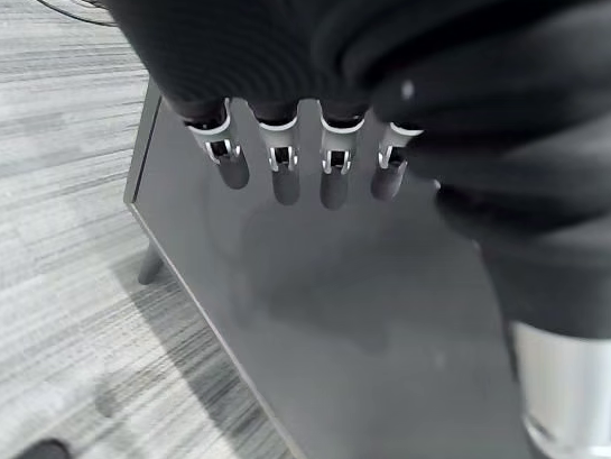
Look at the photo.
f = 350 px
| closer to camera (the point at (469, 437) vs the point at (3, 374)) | the point at (469, 437) |
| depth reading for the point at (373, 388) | 30.0 cm |
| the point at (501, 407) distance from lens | 22.8 cm |
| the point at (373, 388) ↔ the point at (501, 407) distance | 10.4 cm |
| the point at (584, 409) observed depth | 7.4 cm |
